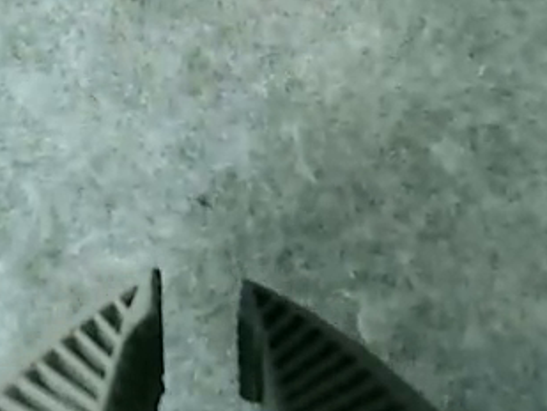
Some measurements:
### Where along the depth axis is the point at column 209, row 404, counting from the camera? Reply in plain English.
The point at column 209, row 404 appears at a camera distance of 0.140 meters.

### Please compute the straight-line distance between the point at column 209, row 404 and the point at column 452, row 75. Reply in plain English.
Taking depth into account, the point at column 209, row 404 and the point at column 452, row 75 are 0.073 meters apart.

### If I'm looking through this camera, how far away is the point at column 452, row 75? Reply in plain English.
The camera is separated from the point at column 452, row 75 by 0.149 meters.

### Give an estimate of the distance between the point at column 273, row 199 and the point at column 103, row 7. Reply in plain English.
Measured in 3D, the distance from the point at column 273, row 199 to the point at column 103, row 7 is 0.050 meters.

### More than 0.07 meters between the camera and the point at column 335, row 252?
Yes

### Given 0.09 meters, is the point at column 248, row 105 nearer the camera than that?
No

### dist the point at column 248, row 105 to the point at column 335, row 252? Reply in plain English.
From the point at column 248, row 105 to the point at column 335, row 252 it is 0.032 meters.

